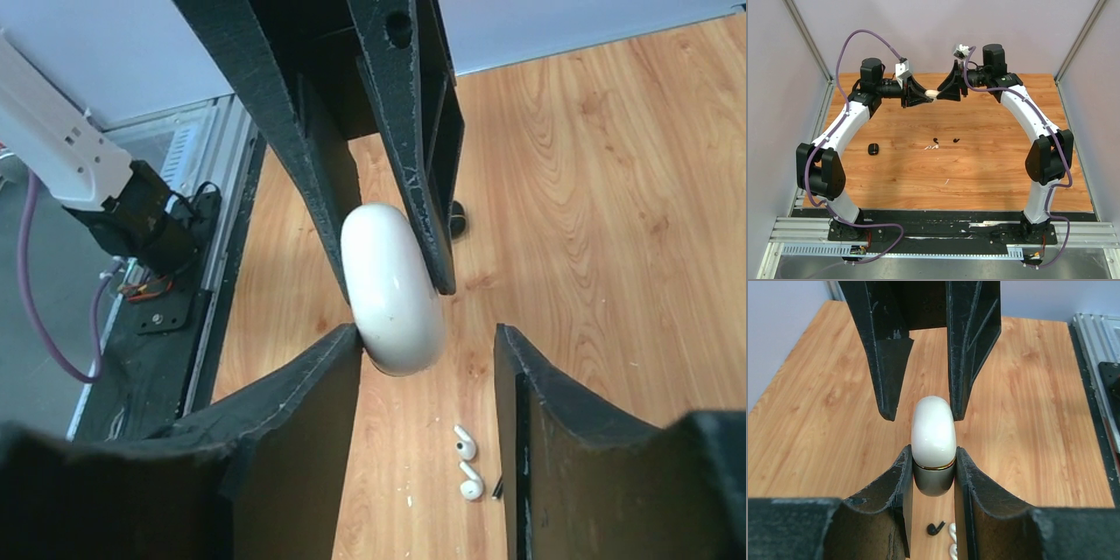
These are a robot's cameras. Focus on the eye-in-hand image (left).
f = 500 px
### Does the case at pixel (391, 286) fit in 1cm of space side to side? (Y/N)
N

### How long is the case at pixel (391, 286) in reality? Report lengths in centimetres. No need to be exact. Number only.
5

